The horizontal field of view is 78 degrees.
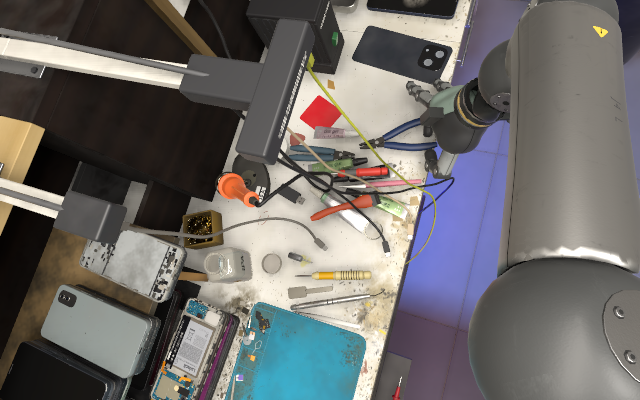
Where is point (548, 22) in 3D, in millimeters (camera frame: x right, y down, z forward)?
(174, -135, 302)

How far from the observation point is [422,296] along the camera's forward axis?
1318mm

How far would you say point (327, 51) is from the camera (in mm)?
664

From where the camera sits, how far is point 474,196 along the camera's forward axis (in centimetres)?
134.9

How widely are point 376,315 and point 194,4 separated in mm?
533

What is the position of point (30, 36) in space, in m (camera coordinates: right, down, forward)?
(-0.263, -0.149, 0.361)

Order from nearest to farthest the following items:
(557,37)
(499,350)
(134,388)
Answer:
(499,350)
(557,37)
(134,388)

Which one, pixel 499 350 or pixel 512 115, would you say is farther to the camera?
pixel 512 115

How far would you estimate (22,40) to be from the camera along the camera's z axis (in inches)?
16.07

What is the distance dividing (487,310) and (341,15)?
68.4 cm

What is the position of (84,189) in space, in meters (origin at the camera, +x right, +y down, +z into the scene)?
(-0.408, -0.018, 0.688)

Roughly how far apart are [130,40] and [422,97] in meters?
0.40

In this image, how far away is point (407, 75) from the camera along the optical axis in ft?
2.26

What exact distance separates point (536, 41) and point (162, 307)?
63.7cm

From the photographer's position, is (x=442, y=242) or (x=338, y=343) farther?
(x=442, y=242)

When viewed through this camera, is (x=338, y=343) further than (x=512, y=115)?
Yes

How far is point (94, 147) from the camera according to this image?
1.535 feet

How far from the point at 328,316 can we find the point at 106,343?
1.035 ft

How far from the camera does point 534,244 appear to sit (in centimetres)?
21.2

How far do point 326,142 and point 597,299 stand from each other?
1.828 ft

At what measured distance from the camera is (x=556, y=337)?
0.557ft

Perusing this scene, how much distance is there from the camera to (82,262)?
0.59m

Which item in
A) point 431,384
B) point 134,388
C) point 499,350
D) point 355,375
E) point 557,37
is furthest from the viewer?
point 431,384
